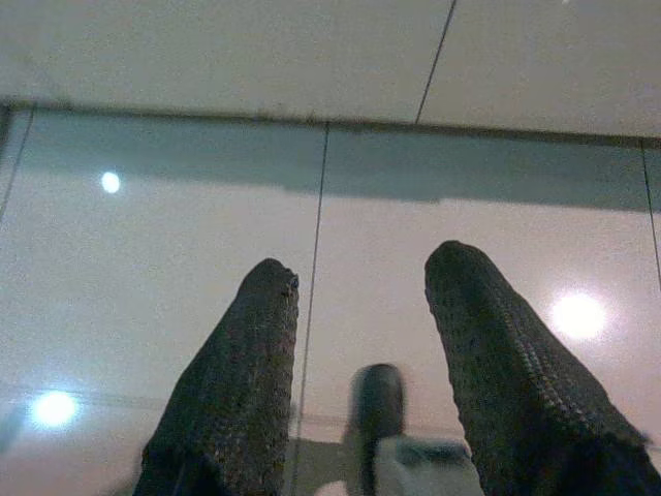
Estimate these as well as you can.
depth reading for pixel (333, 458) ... 0.618 metres
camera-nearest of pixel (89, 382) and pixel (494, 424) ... pixel (494, 424)
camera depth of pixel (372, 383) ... 0.633 metres
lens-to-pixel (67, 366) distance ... 0.643 metres
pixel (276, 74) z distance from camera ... 0.603 metres
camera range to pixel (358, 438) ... 0.618 metres
